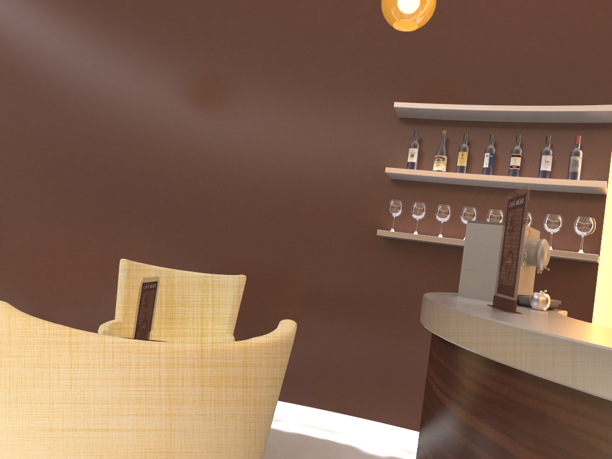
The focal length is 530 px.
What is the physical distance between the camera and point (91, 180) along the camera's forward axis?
13.2 ft

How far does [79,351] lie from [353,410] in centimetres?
300

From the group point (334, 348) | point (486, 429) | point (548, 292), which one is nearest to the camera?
point (486, 429)

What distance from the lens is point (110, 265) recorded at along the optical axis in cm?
399

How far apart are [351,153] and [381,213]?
491mm

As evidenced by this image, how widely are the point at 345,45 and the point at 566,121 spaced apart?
1.62 meters

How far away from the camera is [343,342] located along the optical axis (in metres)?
3.78

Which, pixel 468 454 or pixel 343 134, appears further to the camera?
pixel 343 134

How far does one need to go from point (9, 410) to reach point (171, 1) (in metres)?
3.72

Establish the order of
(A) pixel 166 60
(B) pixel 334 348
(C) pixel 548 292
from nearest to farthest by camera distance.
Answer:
1. (C) pixel 548 292
2. (B) pixel 334 348
3. (A) pixel 166 60

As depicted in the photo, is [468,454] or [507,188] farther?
[507,188]

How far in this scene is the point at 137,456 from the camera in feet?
3.45

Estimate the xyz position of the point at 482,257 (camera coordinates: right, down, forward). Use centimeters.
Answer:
(77, 12, 231)

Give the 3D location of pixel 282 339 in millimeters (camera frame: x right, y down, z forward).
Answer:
(-57, 264, 1269)

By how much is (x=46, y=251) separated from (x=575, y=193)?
3.72 m

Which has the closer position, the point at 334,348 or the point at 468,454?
the point at 468,454

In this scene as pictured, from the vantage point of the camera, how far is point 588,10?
11.1ft

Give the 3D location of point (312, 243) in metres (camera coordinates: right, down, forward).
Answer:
(0.05, 0.10, 3.88)

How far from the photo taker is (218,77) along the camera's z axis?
159 inches

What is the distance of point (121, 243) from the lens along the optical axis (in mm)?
3998

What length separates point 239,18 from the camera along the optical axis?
4.05 metres

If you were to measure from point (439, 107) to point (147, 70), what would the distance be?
2.21m

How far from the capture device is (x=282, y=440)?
3.34 m
